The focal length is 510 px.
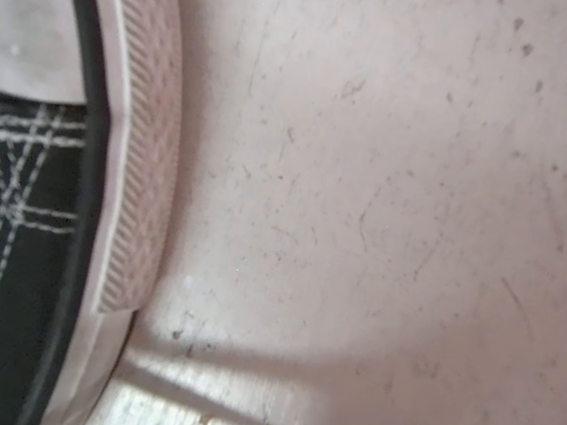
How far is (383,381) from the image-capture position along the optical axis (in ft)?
0.373

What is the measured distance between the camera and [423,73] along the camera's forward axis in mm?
106

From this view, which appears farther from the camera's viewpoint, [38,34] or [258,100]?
[258,100]

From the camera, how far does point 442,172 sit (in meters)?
0.107

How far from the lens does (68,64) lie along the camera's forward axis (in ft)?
0.287

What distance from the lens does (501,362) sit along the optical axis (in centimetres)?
10.9

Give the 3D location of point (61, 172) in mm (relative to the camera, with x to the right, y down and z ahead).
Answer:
(-40, -7, 92)

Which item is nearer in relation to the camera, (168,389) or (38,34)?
(38,34)

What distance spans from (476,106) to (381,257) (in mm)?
35

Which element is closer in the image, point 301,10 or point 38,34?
point 38,34

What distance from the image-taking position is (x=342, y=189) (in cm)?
11.0

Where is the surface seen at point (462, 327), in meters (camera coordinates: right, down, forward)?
(0.039, 0.023, 0.110)

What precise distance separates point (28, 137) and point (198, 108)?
0.036 metres

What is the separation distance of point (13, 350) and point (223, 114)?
2.47 inches

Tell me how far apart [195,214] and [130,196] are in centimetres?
1.9

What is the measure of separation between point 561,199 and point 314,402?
68 mm

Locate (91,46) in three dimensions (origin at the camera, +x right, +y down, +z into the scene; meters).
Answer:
(-0.033, -0.026, 0.087)

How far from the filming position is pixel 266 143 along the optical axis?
0.112 meters

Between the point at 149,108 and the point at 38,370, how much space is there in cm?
5.5

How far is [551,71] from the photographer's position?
10.3 centimetres

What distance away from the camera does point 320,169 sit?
111 millimetres
